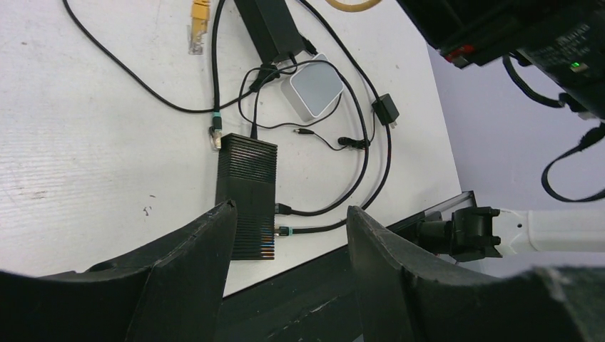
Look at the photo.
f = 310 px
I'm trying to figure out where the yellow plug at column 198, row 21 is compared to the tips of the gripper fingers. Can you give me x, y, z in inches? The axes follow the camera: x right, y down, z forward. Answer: (-4.7, -8.0, 8.8)
